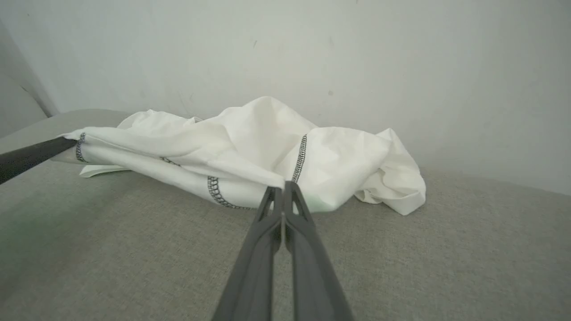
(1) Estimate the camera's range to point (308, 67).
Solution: roughly 16.1 inches
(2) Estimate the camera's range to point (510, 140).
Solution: roughly 14.9 inches
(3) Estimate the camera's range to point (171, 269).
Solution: roughly 7.4 inches
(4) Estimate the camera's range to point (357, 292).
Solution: roughly 6.9 inches
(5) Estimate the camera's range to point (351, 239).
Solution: roughly 8.5 inches
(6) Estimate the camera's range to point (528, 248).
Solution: roughly 8.4 inches
